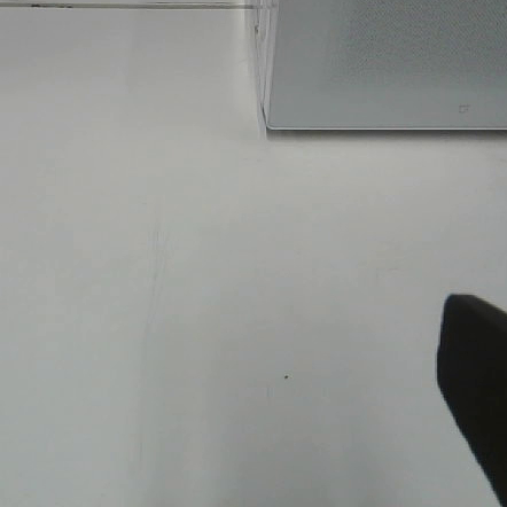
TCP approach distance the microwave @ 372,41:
35.8 centimetres
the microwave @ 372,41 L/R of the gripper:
right
